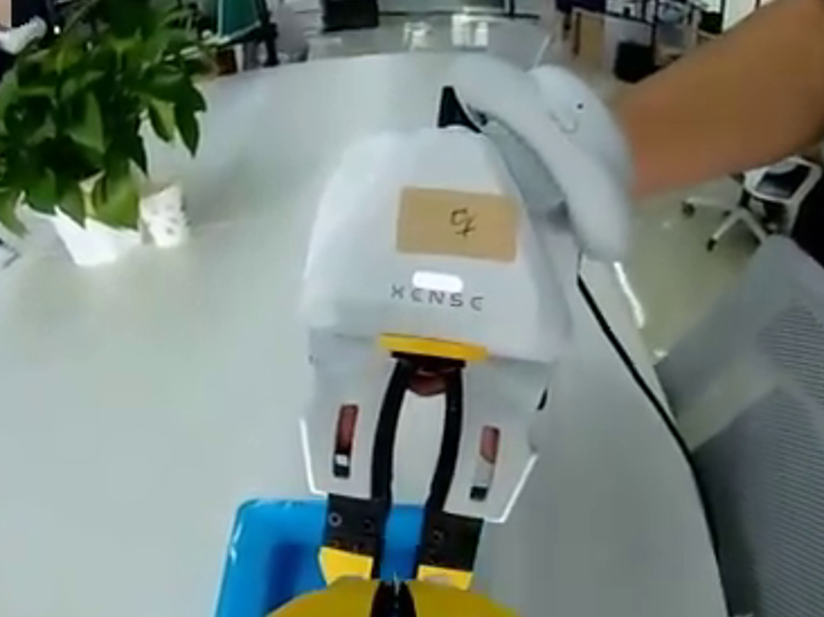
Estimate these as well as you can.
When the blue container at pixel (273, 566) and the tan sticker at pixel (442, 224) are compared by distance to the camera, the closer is the tan sticker.
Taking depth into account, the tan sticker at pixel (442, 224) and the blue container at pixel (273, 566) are 0.25 m apart.
